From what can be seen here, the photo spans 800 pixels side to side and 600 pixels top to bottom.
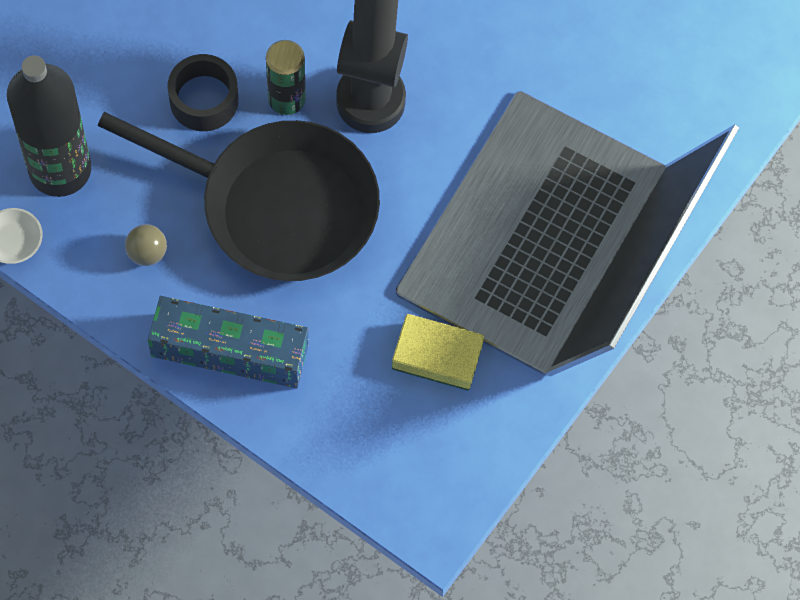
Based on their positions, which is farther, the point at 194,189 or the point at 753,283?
the point at 753,283

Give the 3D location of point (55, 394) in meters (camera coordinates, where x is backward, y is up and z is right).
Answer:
(-3.861, -0.153, -0.559)

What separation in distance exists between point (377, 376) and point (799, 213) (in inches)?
43.36

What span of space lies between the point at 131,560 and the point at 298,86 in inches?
35.78

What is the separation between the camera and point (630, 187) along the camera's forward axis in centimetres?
330.0

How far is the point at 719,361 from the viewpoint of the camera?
12.837 ft

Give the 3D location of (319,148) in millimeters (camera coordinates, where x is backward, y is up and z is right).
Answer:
(-3309, 211, -112)

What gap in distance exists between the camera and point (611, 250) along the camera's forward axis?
3266 mm

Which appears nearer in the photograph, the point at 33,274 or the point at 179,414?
the point at 33,274

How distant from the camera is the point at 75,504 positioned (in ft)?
12.452

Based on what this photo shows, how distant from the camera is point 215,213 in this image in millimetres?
3256

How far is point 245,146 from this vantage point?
3.289m

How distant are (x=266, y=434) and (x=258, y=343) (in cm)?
12.5

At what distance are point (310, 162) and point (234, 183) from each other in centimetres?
11.0

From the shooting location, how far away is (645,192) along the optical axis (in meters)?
3.299

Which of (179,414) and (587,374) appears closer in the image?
(587,374)

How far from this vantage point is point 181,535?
3781 millimetres
